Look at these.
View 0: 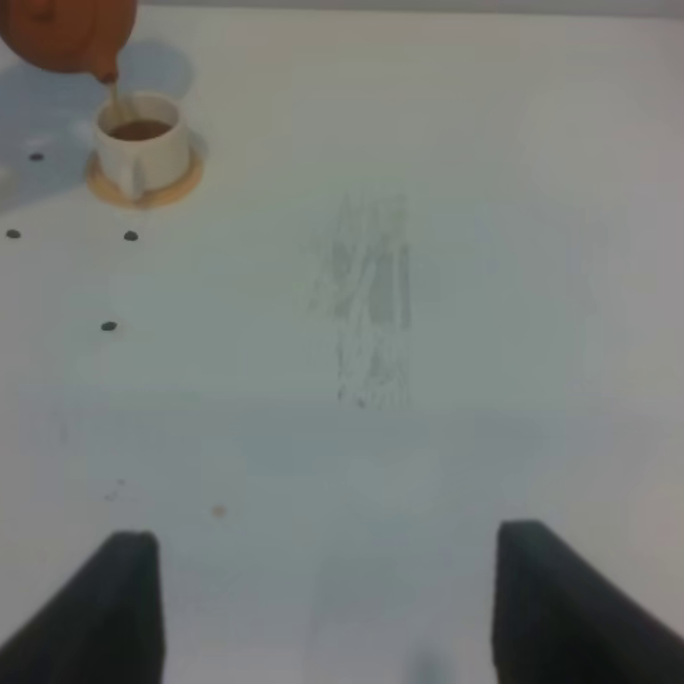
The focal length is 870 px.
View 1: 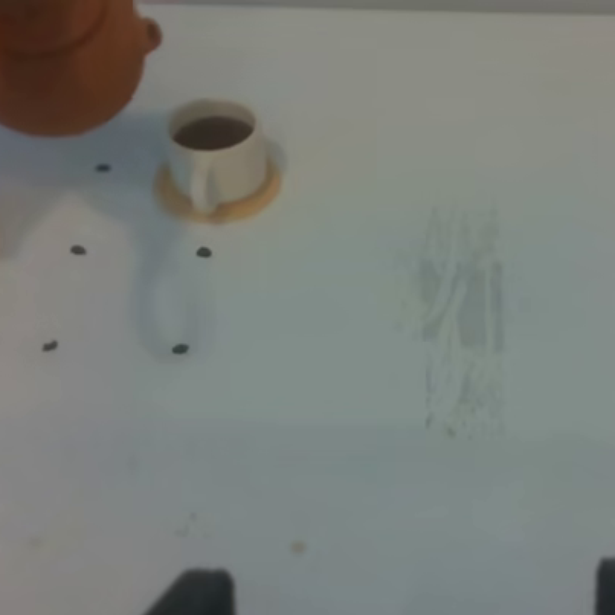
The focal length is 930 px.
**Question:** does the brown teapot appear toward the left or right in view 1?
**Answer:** Left.

